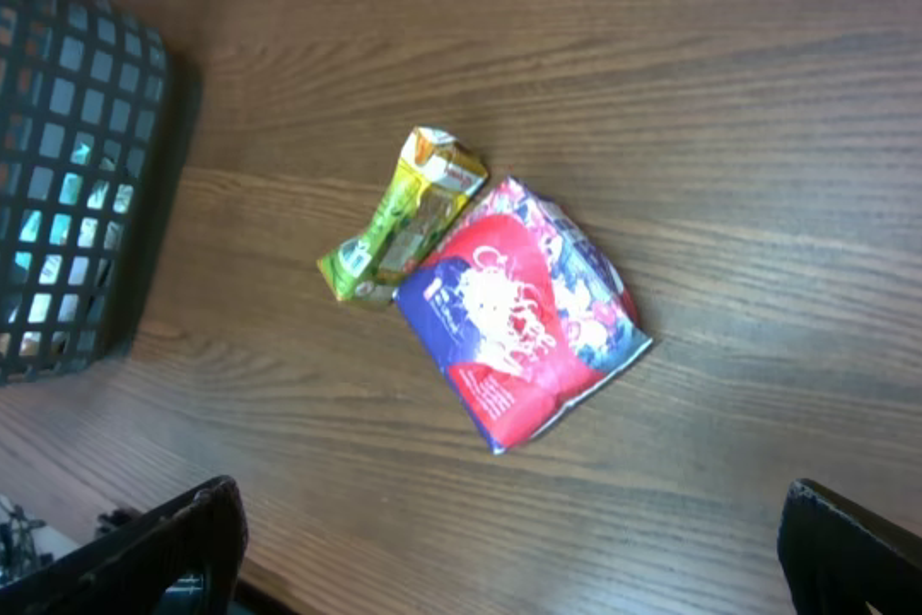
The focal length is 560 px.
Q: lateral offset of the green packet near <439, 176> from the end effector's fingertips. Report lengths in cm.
left: 4.9 centimeters
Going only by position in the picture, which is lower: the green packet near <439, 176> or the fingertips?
the fingertips
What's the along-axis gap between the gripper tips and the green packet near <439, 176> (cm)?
30.3 centimeters
